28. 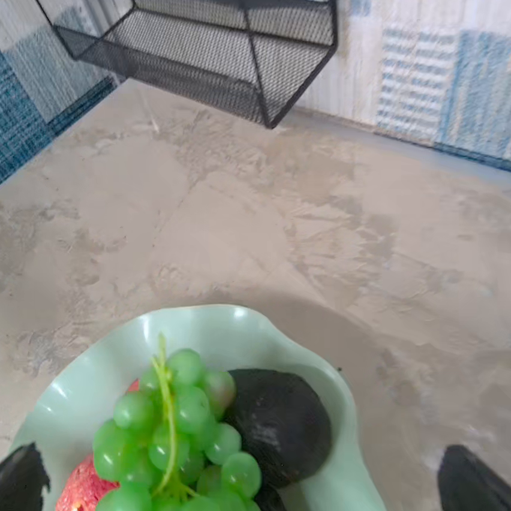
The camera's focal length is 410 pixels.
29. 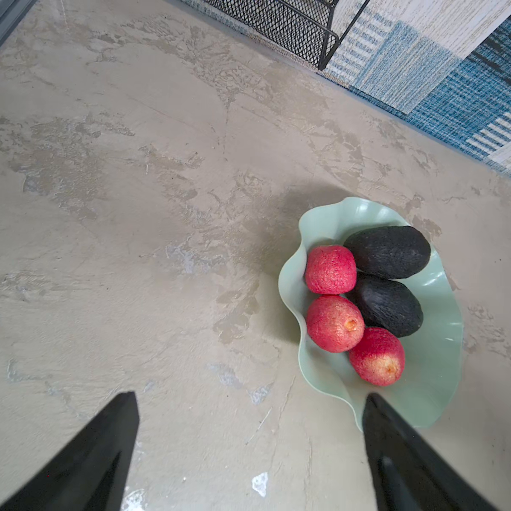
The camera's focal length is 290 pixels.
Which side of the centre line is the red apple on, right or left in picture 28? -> Left
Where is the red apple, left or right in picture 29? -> Right
